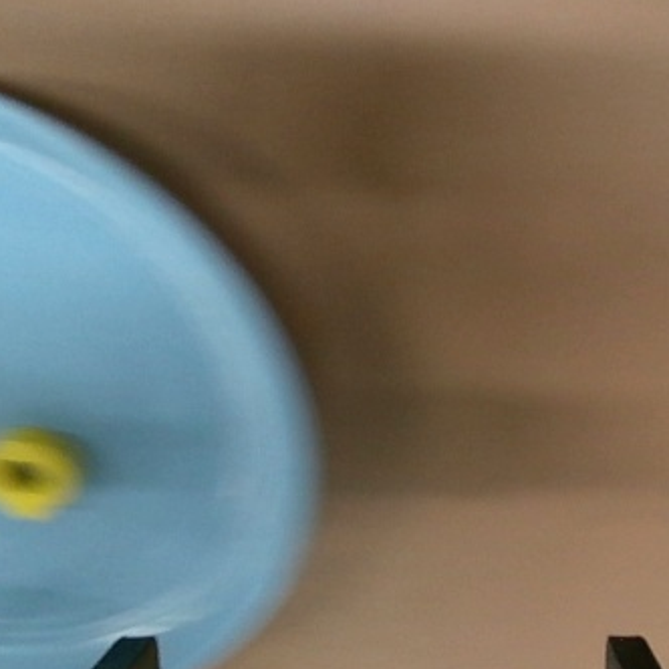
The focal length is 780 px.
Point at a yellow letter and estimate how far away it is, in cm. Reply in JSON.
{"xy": [25, 472], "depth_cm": 22.0}
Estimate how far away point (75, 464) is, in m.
0.222
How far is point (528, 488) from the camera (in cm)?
24.6
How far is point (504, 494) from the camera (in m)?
0.246
